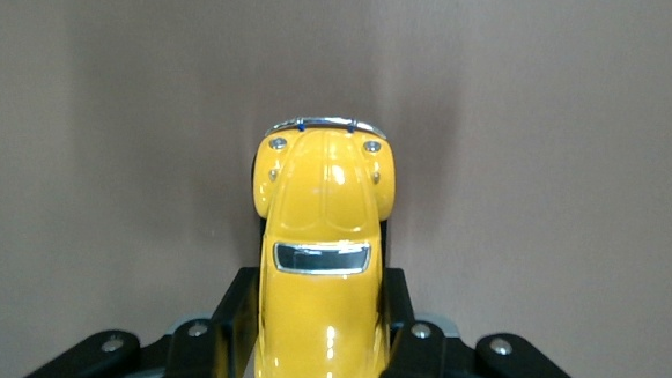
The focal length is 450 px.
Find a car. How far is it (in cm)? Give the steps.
Pixel: (323, 170)
Edges: (260, 261), (383, 261)
Span in the image = 383 − 260 = 123 px
Physical span ≈ 3.8 cm
Distance from the camera = focal length × physical span / span in the image = 450 × 3.8 / 123 = 13.9 cm
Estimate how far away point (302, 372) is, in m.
0.134
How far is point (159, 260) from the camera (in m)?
0.158
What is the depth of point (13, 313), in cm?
15.8
